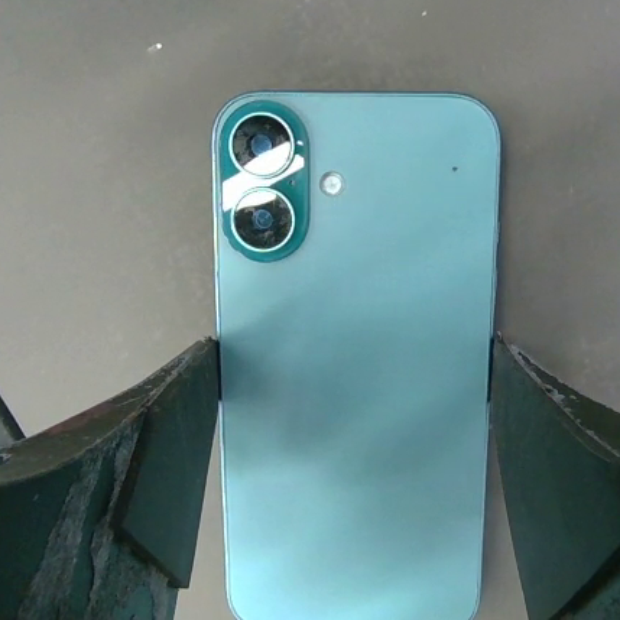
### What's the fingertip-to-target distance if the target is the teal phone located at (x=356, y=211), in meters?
0.037 m

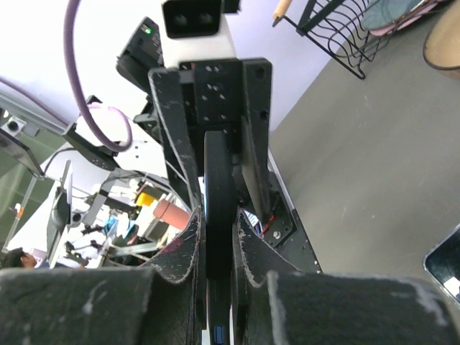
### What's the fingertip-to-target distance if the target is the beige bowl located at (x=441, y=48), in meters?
0.357 m

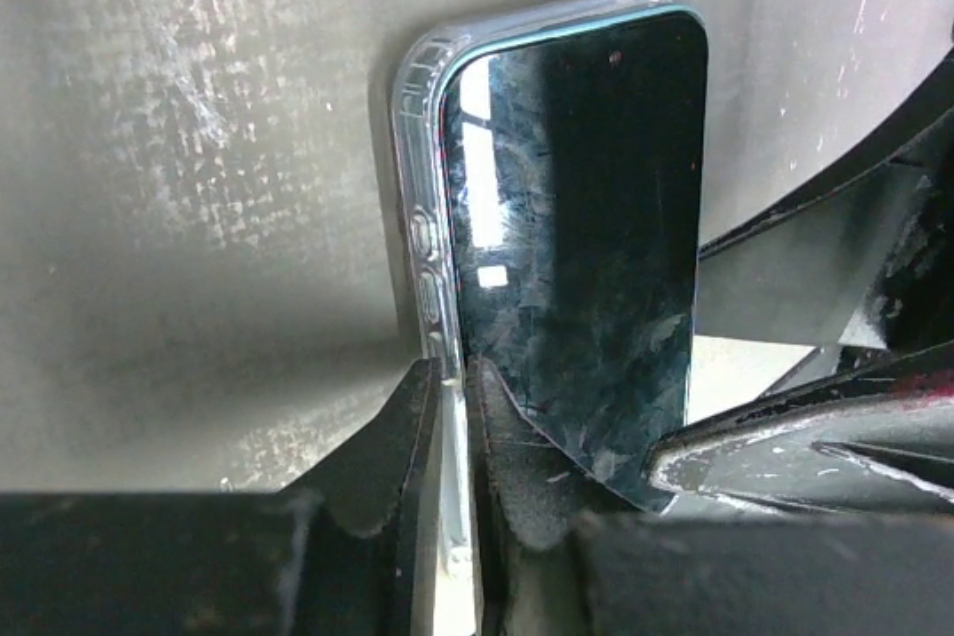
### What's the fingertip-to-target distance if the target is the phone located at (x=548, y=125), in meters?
0.056 m

